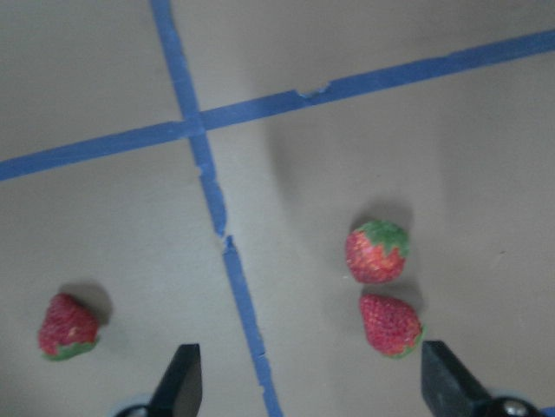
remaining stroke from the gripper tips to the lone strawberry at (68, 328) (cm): 5.6
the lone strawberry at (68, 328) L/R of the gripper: left
